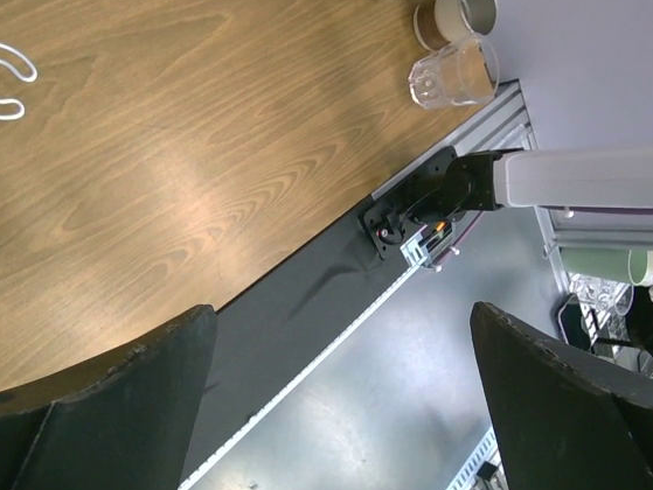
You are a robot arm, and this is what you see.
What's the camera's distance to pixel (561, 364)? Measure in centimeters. 8.9 cm
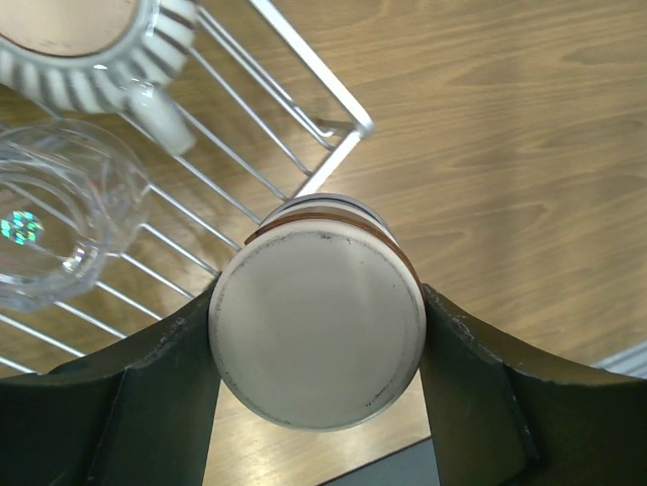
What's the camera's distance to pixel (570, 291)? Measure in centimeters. 49.3 cm
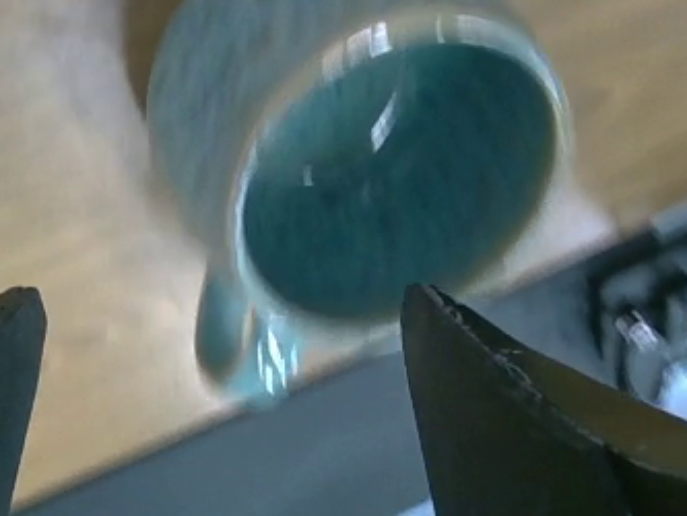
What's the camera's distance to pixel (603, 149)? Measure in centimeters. 34.3 cm
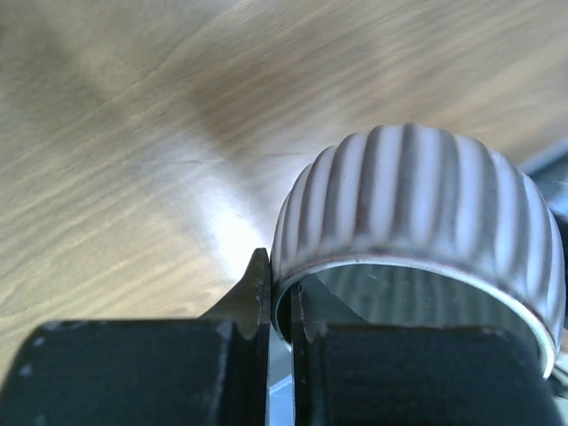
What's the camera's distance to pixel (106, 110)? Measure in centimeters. 15.0 cm
